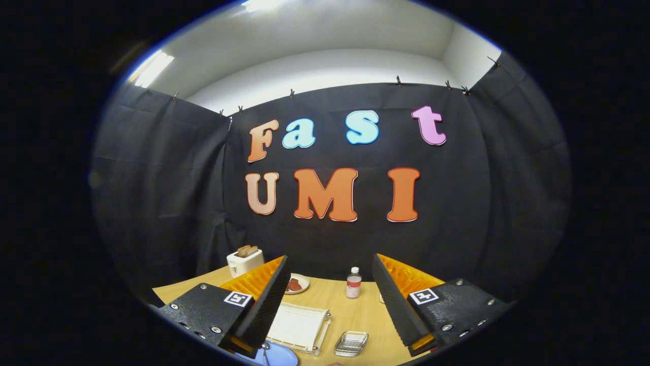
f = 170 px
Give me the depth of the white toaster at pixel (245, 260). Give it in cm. roughly 64.3 cm
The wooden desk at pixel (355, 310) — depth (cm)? roughly 46.6 cm
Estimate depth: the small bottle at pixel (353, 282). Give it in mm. roughly 546 mm
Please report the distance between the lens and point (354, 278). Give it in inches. roughly 21.9 in
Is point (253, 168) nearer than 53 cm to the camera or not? no
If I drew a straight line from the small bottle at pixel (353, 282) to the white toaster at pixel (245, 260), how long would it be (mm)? roughly 499 mm
